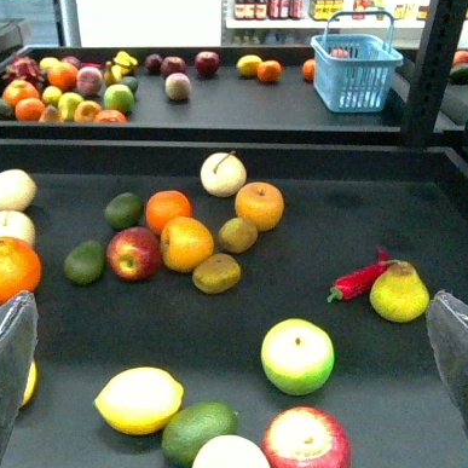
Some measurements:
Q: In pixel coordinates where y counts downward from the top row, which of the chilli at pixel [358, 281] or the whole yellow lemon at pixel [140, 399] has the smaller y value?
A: The chilli
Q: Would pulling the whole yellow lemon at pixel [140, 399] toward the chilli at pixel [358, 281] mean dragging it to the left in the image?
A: No
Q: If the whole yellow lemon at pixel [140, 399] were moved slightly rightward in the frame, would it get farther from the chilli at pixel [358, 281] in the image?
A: No
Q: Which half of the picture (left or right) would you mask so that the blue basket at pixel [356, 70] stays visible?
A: Left
